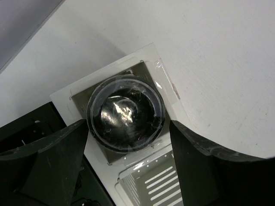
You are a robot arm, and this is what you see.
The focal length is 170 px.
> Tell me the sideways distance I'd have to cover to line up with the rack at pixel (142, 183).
Just about 1.4 centimeters to the right.
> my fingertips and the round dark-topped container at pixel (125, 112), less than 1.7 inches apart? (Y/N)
Y
